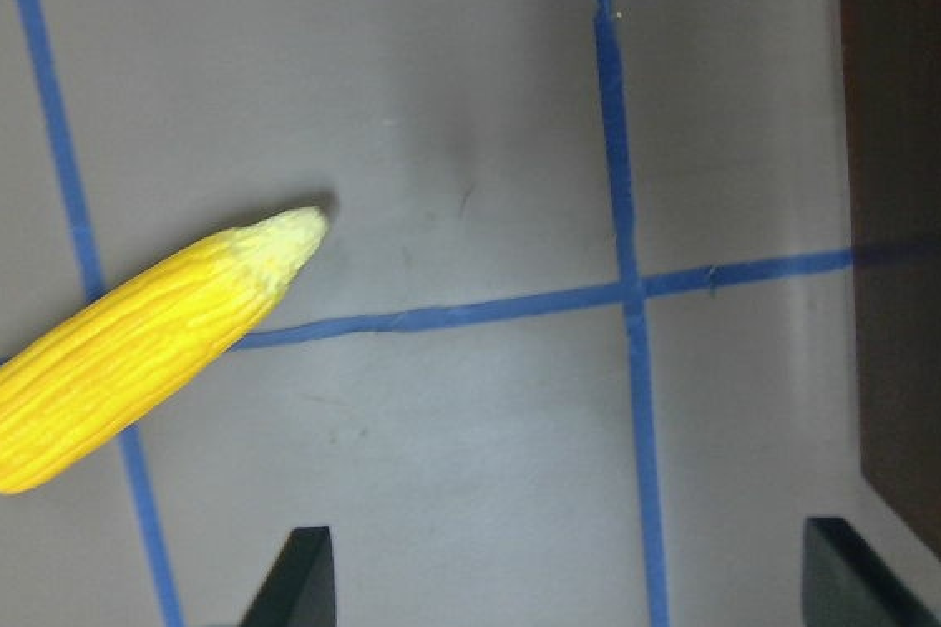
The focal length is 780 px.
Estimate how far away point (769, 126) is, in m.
0.349
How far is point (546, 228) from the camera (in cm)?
35.7
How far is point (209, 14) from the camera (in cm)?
32.9
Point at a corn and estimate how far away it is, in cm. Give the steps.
Location: (90, 377)
Opposite edges: (107, 293), (173, 393)
Span in the image = sqrt((173 - 107)**2 + (393 - 293)**2) = 120 px
True span ~ 5.1 cm
Distance from the camera = focal length * true span / span in the image = 780 * 5.1 / 120 = 33.1 cm
